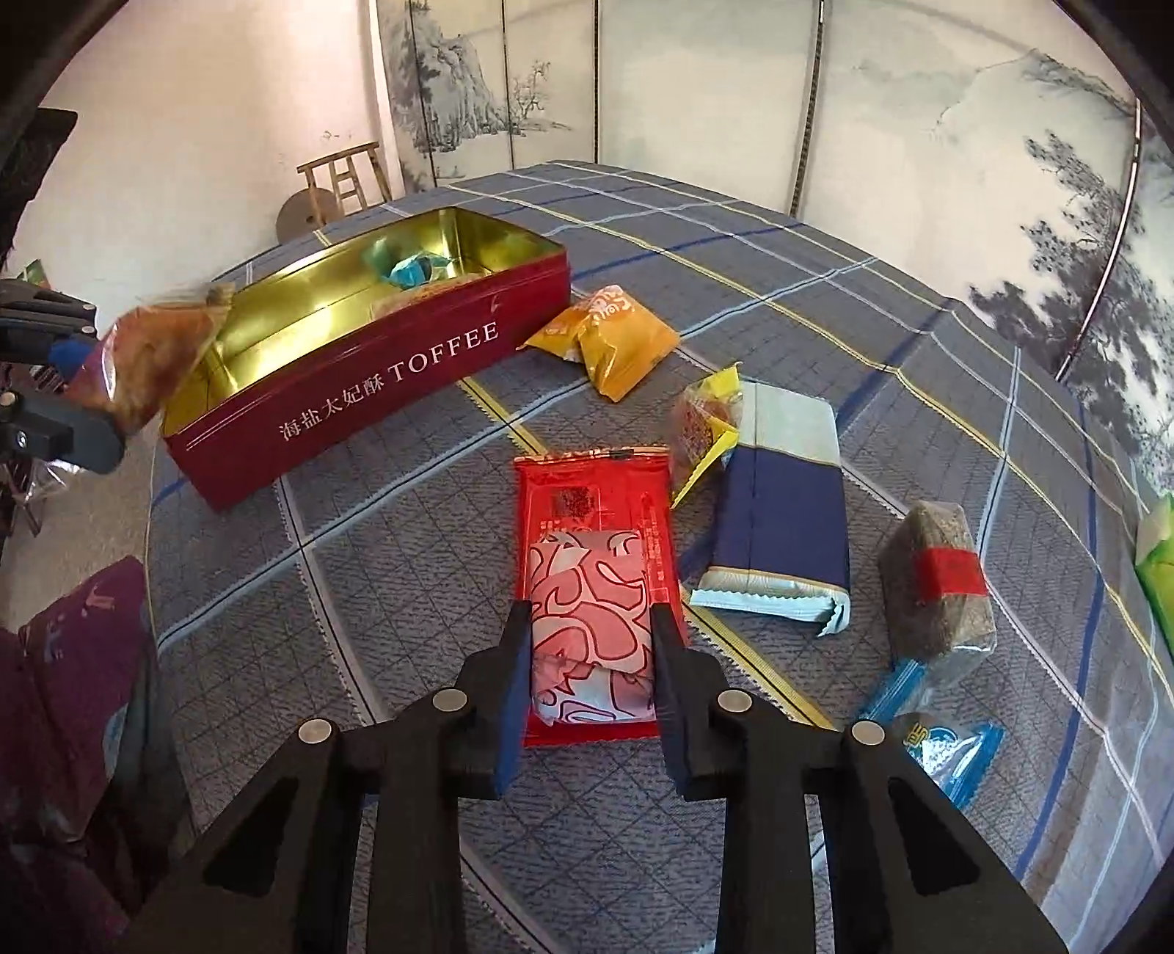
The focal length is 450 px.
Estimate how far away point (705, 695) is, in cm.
8.4
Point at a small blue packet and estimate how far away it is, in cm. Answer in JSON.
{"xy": [931, 746], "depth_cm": 9.2}
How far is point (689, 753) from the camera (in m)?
0.070
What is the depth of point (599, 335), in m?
0.208
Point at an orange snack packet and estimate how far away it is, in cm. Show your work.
Pixel: (609, 332)
Endpoints: (566, 309), (647, 374)
Apparent size = √((647 - 566)² + (374 - 309)²) = 104 px
Real size ≈ 5.3 cm
Distance = focal length · real size / apparent size = 450 · 5.3 / 104 = 22.9 cm
